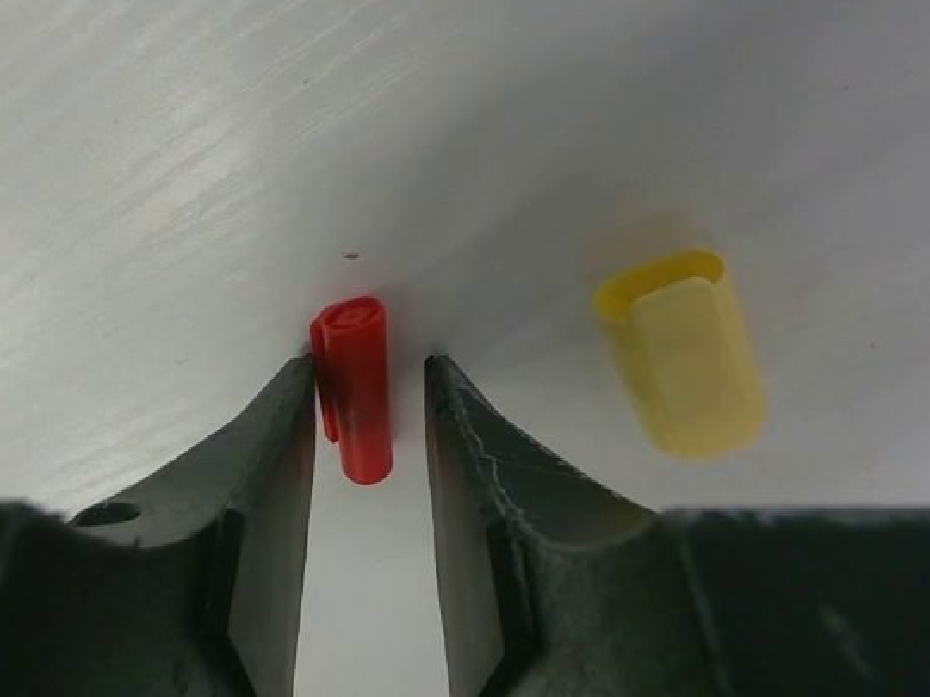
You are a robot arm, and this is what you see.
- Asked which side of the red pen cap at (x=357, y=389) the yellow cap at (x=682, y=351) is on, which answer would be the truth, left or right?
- Right.
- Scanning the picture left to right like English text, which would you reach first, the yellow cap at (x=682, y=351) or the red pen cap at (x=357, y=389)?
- The red pen cap.
